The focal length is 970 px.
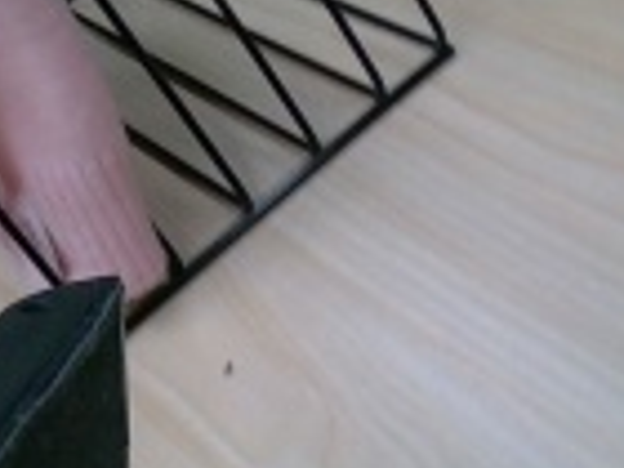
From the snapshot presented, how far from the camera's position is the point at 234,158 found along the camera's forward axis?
13.58 inches

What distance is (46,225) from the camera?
286mm

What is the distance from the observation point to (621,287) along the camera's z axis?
0.263m

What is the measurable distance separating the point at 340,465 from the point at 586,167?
12.0 cm

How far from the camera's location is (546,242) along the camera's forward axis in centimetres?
28.2

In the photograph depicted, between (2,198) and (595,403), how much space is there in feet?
0.568

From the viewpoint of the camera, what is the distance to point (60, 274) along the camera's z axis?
0.971ft

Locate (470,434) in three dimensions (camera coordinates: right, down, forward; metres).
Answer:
(0.041, 0.052, 0.247)

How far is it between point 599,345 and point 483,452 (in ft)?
0.141

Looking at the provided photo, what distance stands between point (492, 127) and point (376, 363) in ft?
0.317

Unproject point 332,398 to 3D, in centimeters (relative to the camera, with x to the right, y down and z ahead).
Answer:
(0.6, 4.6, 26.6)

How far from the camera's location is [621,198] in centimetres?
28.5

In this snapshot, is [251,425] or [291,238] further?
[291,238]

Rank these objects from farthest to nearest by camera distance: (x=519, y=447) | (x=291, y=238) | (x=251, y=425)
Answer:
1. (x=291, y=238)
2. (x=251, y=425)
3. (x=519, y=447)

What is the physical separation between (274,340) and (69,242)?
66 mm

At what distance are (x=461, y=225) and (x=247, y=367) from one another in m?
0.078

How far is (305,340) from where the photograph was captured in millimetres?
282

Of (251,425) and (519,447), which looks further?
(251,425)

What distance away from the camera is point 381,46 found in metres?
0.363

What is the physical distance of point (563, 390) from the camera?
248 mm

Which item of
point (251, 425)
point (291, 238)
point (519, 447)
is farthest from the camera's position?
point (291, 238)

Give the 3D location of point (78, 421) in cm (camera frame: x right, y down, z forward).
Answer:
(-2.0, 1.6, 8.4)
